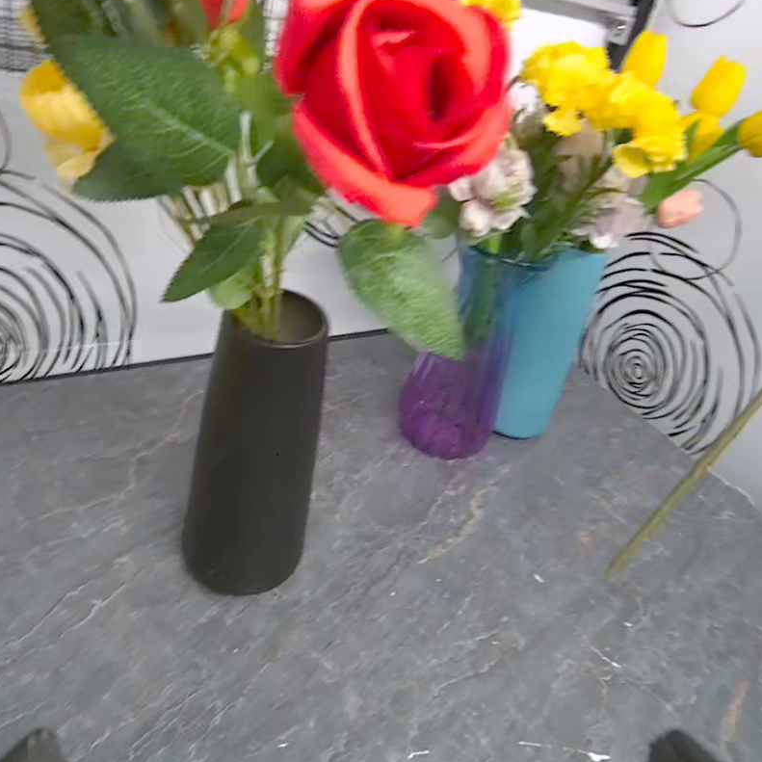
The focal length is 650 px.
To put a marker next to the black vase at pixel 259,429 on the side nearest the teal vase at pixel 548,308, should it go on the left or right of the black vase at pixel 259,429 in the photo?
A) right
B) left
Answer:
A) right
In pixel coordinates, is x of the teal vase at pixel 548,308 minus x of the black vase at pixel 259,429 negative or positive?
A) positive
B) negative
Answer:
A) positive
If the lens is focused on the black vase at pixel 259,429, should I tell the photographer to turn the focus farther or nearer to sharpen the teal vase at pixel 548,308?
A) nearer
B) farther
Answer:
B) farther
